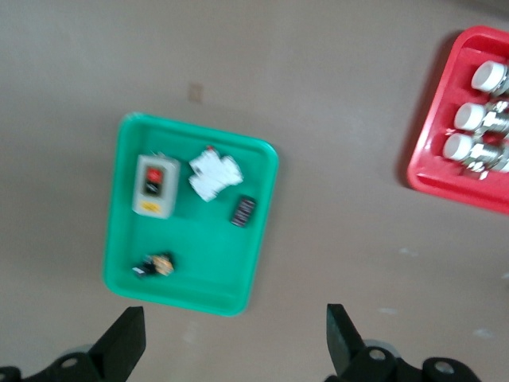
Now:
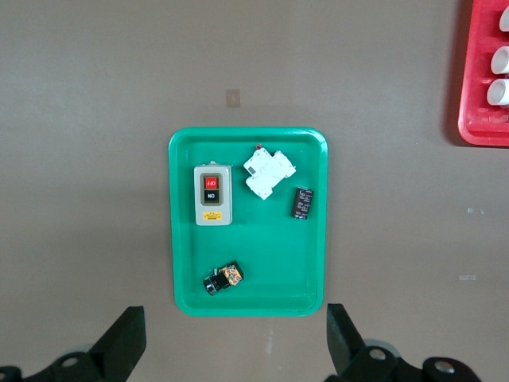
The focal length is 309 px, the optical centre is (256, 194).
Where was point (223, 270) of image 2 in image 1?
[157, 259]
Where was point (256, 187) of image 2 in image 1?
[199, 188]
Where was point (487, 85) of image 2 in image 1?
[447, 136]
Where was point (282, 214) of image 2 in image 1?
[222, 217]
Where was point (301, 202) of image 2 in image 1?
[241, 211]
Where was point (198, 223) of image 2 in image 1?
[135, 211]
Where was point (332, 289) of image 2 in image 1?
[259, 296]
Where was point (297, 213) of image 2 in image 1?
[235, 221]
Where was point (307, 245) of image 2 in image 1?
[241, 251]
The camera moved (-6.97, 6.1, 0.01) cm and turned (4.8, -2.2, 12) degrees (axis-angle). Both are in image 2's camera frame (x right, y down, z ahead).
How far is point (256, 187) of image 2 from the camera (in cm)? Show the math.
Match in image 1: (199, 188)
Lens distortion: small
Without the rotation = (199, 188) rotated by (-4.8, 2.2, -12) degrees = (214, 224)
Shift in x = 214 − 256 = -42 px
Pixels from centre = 214 − 256 = -42 px
Depth = (focal length × move right − pixels from centre × move ahead) ÷ shift = (309 × (-6.97) − (-42) × 0.01) ÷ (-42) = (-2153.73 − (-0.42)) ÷ (-42) = -2153.31 ÷ (-42) = 51.3 cm
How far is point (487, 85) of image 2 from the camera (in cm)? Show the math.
Match in image 1: (447, 136)
Lens distortion: small
Without the rotation = (447, 136) rotated by (-4.8, 2.2, -12) degrees = (446, 121)
Shift in x = 446 − 487 = -41 px
Pixels from centre = 446 − 256 = 190 px
Depth = (focal length × move right − pixels from centre × move ahead) ÷ shift = (309 × (-6.97) − 190 × 0.01) ÷ (-41) = (-2153.73 − 1.9) ÷ (-41) = -2155.63 ÷ (-41) = 52.6 cm
